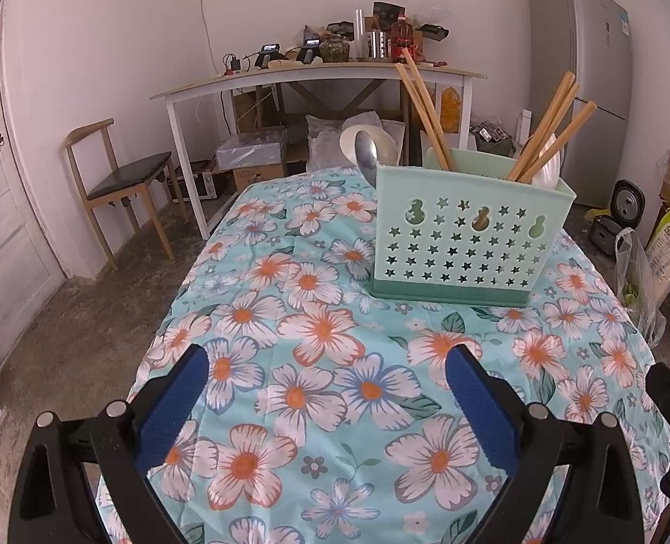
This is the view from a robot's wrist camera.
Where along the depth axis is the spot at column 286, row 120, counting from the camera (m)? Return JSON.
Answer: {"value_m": 1.815}
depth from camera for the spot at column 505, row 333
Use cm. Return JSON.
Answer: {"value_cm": 24.5}
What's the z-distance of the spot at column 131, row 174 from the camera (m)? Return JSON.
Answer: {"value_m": 1.005}
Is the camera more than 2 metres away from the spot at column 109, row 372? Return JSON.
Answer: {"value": false}
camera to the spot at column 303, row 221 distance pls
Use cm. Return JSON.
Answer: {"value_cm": 38.6}
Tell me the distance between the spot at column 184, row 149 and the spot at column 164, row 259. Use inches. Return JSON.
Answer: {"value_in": 19.9}
